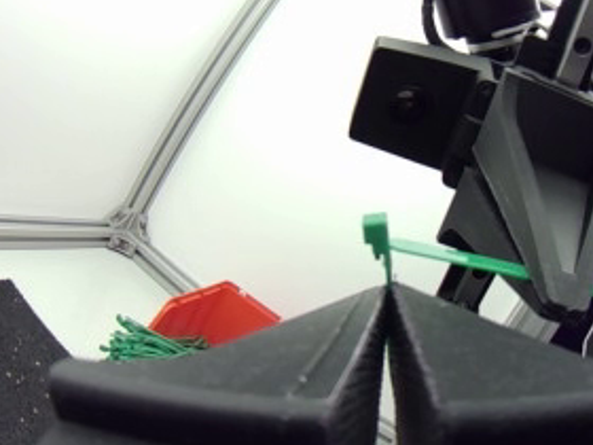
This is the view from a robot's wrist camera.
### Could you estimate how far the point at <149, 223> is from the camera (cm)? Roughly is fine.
around 95 cm

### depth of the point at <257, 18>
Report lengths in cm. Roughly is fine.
around 86 cm

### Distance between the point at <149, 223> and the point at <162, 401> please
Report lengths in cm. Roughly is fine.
around 95 cm

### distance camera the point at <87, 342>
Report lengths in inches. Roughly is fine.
around 24 in

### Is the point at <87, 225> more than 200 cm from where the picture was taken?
nope

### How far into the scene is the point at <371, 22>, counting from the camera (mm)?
around 810 mm

